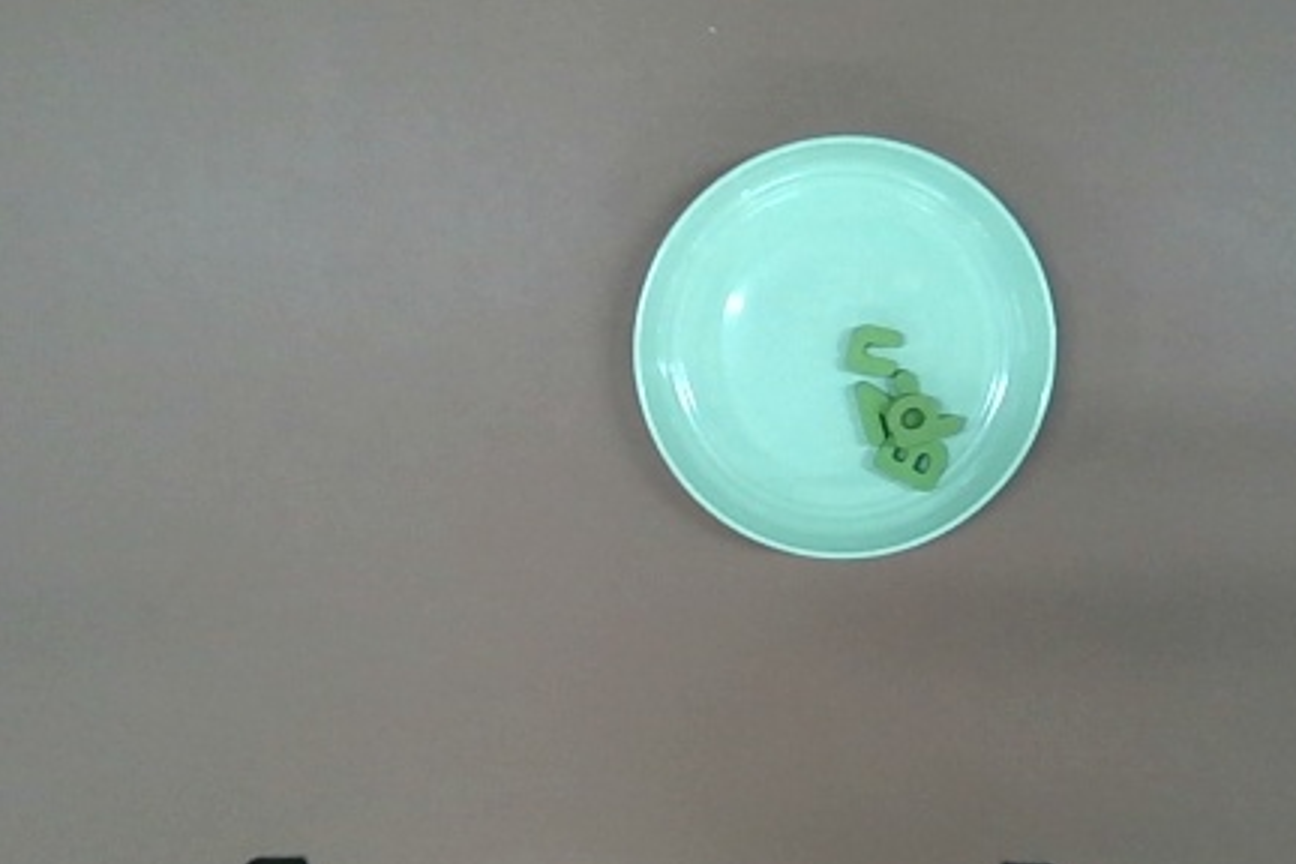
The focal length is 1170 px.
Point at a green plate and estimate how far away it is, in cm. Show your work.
Location: (832, 235)
Endpoints: (634, 346), (1054, 346)
Size in the image = 1054 − 634 = 420 px
Real size ≈ 19.9 cm
Distance = focal length × real size ÷ size in the image = 1170 × 19.9 ÷ 420 = 55.4 cm
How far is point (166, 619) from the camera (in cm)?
60.5
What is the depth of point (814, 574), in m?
0.59
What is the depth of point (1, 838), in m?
0.62
